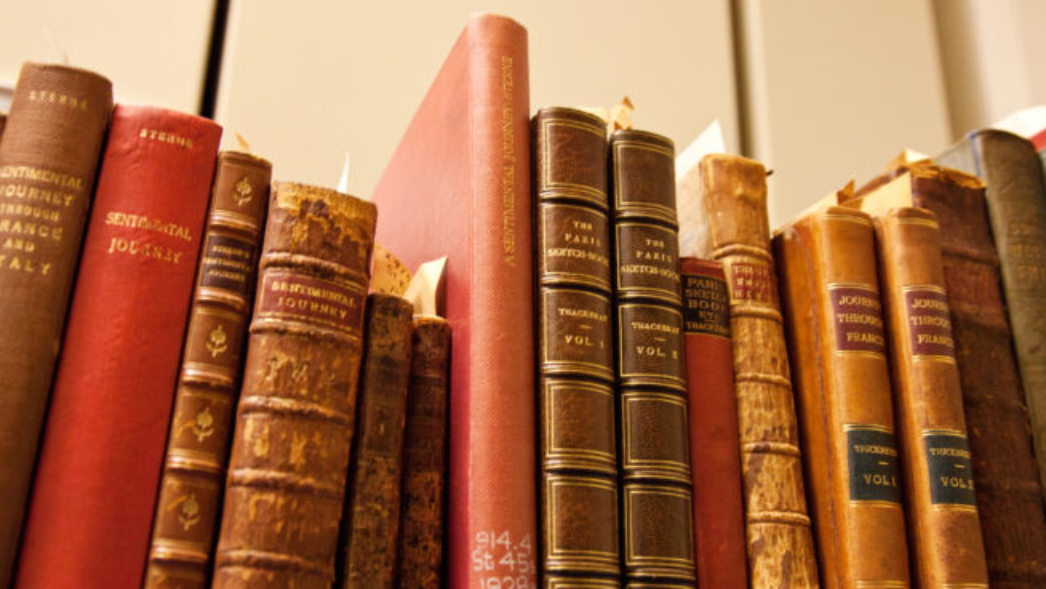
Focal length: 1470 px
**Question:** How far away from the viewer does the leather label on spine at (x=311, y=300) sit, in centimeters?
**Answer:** 48.1 centimeters

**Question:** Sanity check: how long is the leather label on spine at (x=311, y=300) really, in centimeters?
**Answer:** 3.4 centimeters

